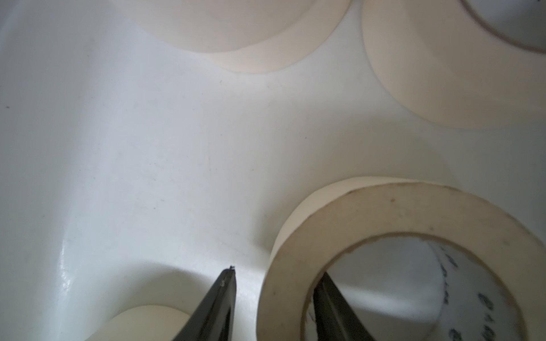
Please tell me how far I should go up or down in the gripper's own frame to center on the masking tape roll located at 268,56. Move 9.3 centimeters up.
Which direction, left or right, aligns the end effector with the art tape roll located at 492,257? The answer is right.
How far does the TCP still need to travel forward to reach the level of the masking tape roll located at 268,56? Around 4.6 centimeters forward.
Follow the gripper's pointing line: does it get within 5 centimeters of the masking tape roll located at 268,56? nope
